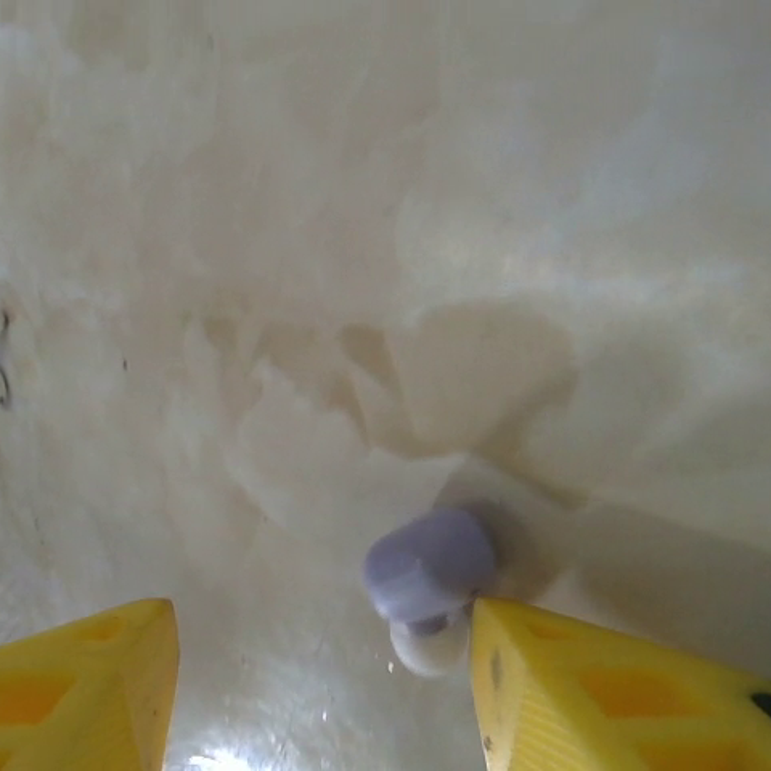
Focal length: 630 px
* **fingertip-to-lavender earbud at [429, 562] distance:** 0.019m
